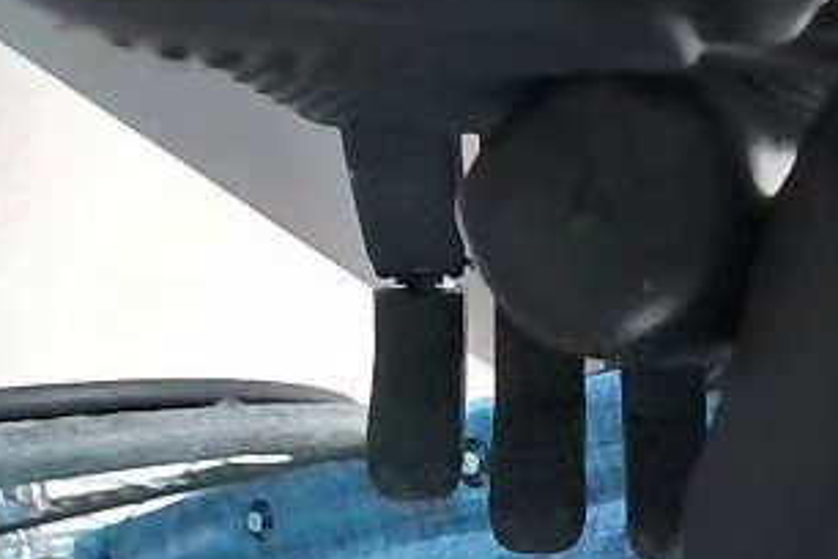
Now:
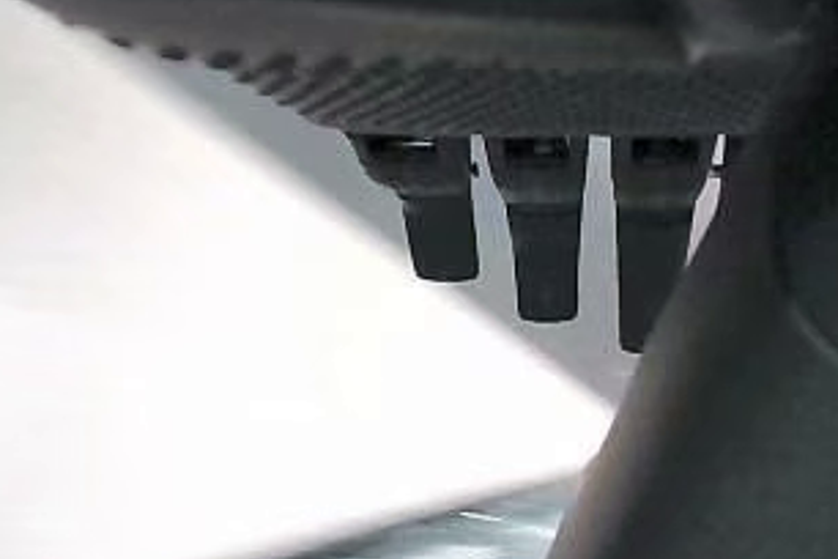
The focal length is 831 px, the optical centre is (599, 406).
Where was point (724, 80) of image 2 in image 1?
on the gripper
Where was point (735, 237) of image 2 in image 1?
on the gripper
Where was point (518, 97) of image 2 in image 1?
on the gripper
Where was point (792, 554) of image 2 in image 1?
on the gripper
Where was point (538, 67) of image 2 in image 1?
on the gripper
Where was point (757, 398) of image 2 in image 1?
on the gripper
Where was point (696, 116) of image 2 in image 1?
on the gripper
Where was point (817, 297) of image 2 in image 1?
on the gripper
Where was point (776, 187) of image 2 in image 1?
on the gripper
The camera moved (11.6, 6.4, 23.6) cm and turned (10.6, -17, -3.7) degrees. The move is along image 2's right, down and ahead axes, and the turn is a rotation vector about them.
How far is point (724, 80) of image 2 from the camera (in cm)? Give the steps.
Match in image 1: it moves with the camera, so can't triangulate
Estimated depth ≈ 6.4 cm
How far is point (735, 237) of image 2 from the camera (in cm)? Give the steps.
Match in image 1: it moves with the camera, so can't triangulate
Estimated depth ≈ 6.4 cm
